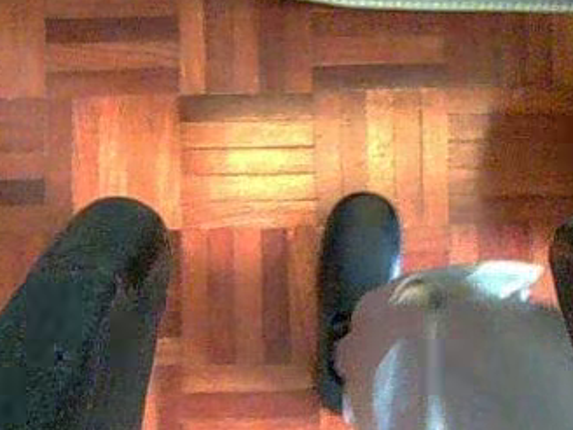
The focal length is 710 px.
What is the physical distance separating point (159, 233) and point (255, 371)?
567 millimetres

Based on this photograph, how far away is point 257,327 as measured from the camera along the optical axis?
647 mm

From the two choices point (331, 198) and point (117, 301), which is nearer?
point (117, 301)

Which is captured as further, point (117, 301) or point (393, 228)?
point (393, 228)

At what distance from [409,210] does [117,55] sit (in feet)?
0.986

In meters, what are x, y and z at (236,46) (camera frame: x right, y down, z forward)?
(-0.046, -0.153, 0.643)

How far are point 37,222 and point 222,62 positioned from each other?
0.733 ft

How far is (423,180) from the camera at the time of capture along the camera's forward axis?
64.0cm

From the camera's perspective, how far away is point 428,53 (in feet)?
2.089

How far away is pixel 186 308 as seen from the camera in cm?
64.9

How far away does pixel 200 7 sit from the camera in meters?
0.642

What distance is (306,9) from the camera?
2.097ft

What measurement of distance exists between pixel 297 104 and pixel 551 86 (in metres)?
0.231

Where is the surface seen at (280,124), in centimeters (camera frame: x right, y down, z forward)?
(-0.6, -8.1, 64.4)

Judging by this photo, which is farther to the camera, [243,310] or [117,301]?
[243,310]

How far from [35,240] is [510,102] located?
1.476ft

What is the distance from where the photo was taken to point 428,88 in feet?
2.093

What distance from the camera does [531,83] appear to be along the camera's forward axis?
24.97 inches

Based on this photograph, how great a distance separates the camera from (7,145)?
65.2cm

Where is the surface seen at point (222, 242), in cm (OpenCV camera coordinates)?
(-5.8, 2.5, 64.8)

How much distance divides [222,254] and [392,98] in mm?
209
